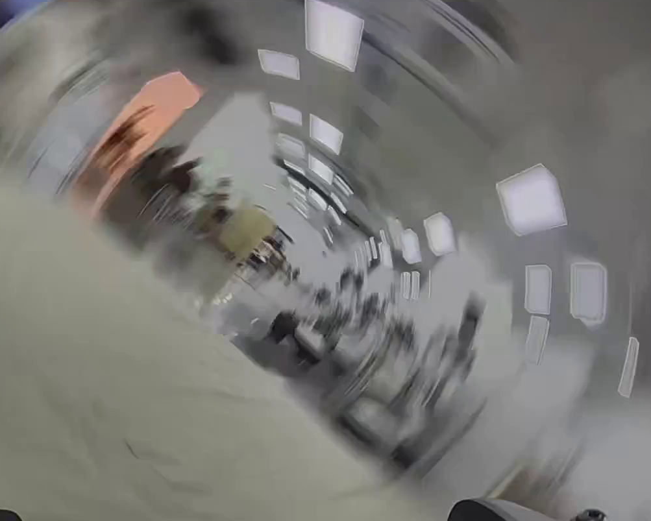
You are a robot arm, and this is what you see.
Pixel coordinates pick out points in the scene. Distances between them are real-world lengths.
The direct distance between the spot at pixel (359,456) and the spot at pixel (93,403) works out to 29.8 in.
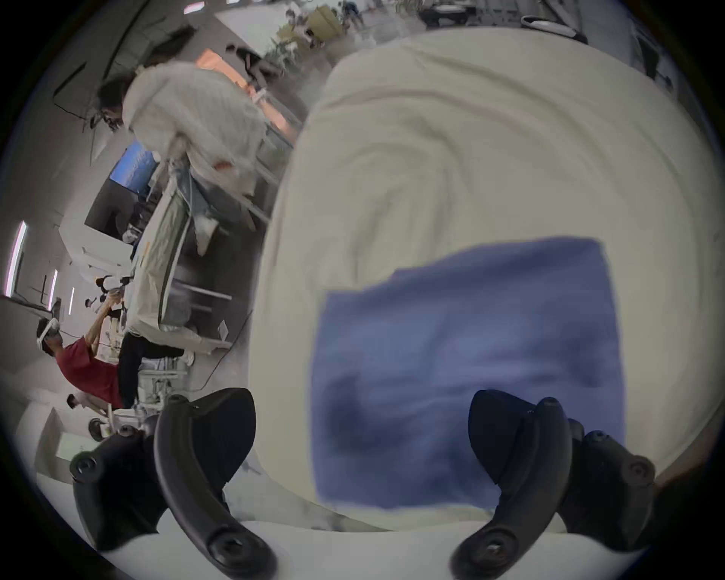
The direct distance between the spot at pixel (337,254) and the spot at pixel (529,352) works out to 7.8 in.
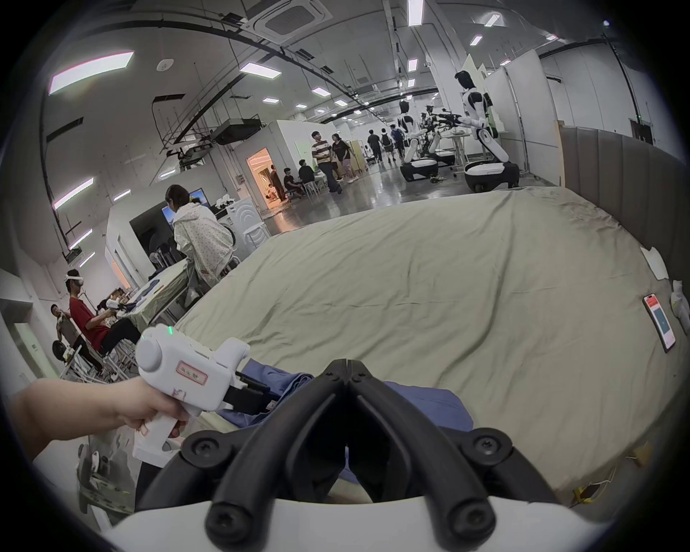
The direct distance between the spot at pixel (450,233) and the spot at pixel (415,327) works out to 16.2 in.
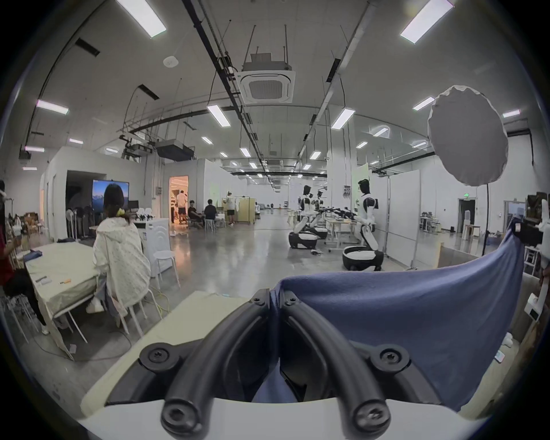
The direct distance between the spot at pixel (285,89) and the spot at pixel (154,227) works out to 130.4 in.
